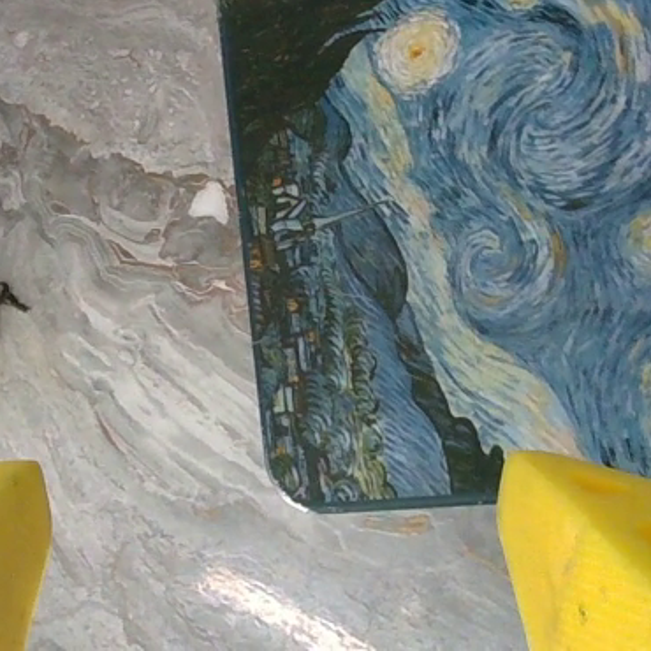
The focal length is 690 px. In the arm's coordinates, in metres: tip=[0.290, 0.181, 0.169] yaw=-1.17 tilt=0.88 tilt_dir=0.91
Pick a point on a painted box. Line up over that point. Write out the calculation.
Painted box: pixel (511, 159)
Going straight down, the gripper lands at: (447, 464)
Gap right in the picture ~ 0.023 m
Gap up in the picture ~ 0.070 m
Picture right, in the arm's axes = (cos(yaw), sin(yaw)) = (cos(-1.17), sin(-1.17)) = (0.390, -0.921)
Picture up, in the arm's axes = (-sin(yaw), cos(yaw)) = (0.921, 0.390)
Move = gap right * picture right + gap up * picture up = 0.023 * (0.390, -0.921) + 0.070 * (0.921, 0.390) = (0.073, 0.006) m
Target = tip + move = (0.290, 0.181) + (0.073, 0.006) = (0.363, 0.187) m
Distance to move = sqrt(0.073**2 + 0.006**2) = 0.073 m
Lined up before moving (within 0.02 m)? 0.073 >= 0.02, so no
